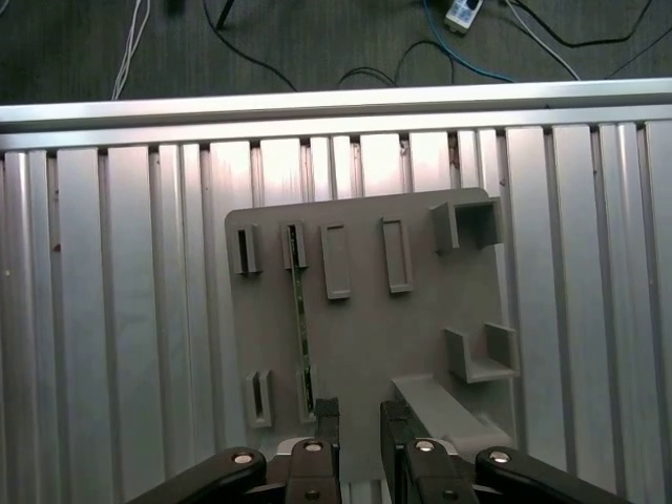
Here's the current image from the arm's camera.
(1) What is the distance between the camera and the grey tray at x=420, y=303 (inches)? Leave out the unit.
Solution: 12.7
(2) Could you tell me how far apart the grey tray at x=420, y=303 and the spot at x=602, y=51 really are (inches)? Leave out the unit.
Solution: 52.8
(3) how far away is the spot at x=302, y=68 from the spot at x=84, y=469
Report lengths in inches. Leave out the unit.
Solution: 43.7
